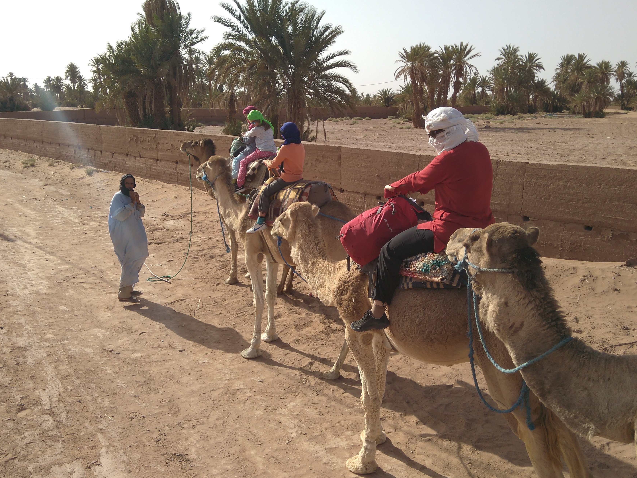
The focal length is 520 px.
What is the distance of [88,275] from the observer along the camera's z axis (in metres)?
9.58

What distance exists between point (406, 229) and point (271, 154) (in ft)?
14.2

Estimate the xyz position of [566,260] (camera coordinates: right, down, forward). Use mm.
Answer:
(3884, 338, 8059)

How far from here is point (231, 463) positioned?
4.59 meters

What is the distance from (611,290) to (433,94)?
34.7 m

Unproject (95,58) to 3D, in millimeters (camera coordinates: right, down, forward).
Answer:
(-13296, -10715, 30852)

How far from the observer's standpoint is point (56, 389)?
572 cm

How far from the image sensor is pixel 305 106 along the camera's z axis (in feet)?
66.5

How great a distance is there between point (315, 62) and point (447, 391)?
16.5 metres

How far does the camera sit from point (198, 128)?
37.4 m

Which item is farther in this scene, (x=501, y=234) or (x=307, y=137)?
(x=307, y=137)

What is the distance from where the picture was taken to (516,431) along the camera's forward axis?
3880 mm

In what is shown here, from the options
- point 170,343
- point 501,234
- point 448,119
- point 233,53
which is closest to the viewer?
point 501,234

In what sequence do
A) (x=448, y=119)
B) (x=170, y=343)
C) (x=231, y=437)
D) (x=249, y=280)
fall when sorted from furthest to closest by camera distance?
(x=249, y=280), (x=170, y=343), (x=231, y=437), (x=448, y=119)

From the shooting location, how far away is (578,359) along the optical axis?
9.37 feet

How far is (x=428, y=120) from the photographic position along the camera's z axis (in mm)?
3882

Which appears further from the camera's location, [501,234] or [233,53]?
[233,53]

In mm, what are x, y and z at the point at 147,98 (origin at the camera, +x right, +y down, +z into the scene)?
(-8738, -7178, 26531)

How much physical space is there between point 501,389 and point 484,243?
120 cm

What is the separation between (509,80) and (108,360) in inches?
2174

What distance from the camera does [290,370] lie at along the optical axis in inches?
252

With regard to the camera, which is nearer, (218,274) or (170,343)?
(170,343)

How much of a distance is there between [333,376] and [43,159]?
65.8 feet
